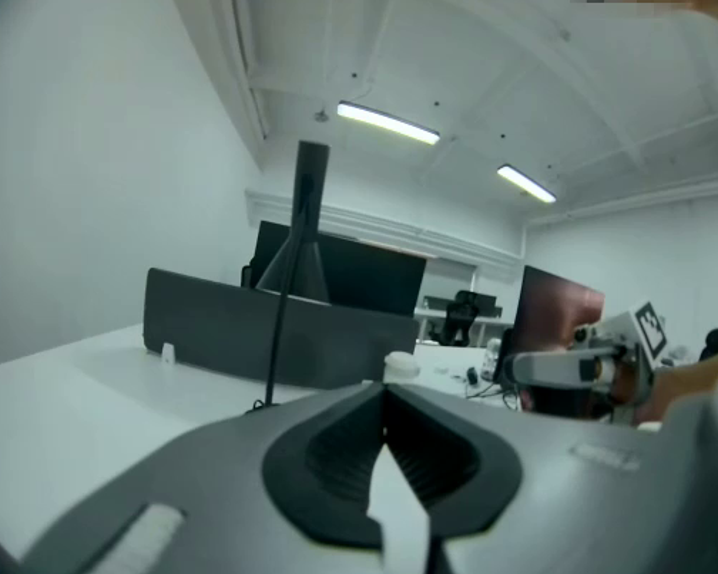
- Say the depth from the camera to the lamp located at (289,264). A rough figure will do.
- 30 centimetres.
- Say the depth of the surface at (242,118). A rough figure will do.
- 217 centimetres.
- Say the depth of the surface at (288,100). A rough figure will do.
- 234 centimetres.
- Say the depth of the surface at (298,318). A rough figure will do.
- 56 centimetres.
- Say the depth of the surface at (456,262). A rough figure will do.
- 406 centimetres.
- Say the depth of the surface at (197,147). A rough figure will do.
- 143 centimetres.
